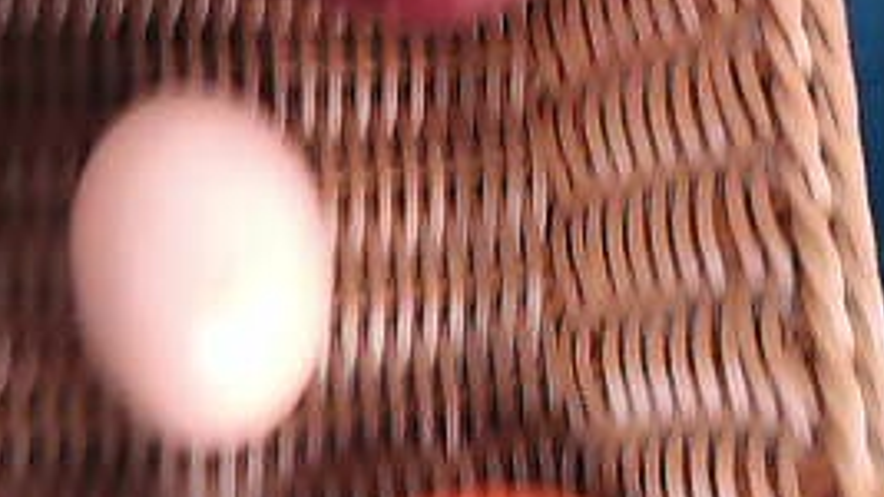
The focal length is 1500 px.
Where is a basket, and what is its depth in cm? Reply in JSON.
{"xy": [610, 266], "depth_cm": 27.5}
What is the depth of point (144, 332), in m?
0.24
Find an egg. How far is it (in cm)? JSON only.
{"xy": [196, 220], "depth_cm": 24.2}
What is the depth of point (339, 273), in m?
0.28
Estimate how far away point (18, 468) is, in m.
0.27
